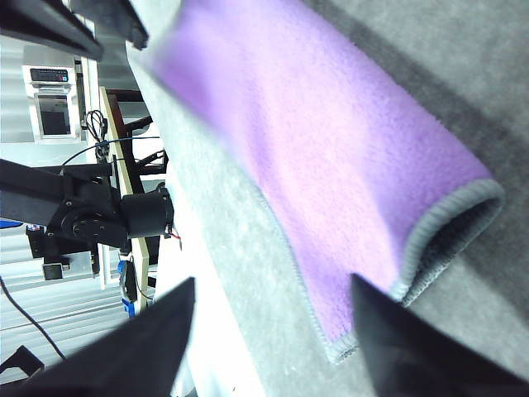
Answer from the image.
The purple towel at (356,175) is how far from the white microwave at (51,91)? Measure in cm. Approximately 254.2 cm.
